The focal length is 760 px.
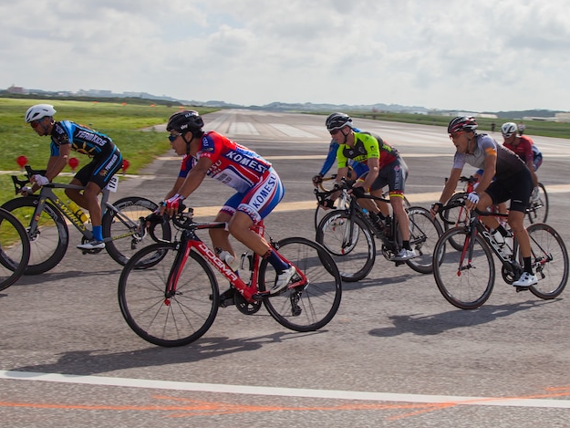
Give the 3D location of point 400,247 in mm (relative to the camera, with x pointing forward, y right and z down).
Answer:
(9656, 1463, 427)

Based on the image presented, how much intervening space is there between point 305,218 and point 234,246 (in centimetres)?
294

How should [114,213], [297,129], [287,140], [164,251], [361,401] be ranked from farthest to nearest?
[297,129] > [287,140] > [114,213] > [164,251] > [361,401]

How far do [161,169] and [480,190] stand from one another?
14830 mm

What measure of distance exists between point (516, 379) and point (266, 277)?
2.21m

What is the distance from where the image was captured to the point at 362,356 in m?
5.97

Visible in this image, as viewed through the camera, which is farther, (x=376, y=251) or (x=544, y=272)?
(x=376, y=251)

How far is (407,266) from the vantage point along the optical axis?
10.1m

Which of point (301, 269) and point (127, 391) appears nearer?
point (127, 391)

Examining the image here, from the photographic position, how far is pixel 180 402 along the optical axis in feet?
15.7

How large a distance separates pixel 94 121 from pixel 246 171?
64.6 meters

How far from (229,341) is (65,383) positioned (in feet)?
5.13

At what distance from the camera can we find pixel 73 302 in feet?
24.4

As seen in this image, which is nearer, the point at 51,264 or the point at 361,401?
the point at 361,401

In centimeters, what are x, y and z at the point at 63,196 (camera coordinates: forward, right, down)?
(927, -270, -21)

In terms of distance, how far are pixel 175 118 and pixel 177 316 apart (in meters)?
1.62

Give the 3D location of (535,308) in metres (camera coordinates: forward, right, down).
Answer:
(7.95, 2.61, 0.99)

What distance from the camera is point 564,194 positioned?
65.1 ft

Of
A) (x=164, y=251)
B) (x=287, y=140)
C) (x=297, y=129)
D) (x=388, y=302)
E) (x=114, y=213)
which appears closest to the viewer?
(x=164, y=251)

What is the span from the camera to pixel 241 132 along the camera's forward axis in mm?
52547

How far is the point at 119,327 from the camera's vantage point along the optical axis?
6.60 meters

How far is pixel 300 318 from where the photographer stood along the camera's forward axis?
6.71 meters

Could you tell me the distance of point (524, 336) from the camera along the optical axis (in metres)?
6.81
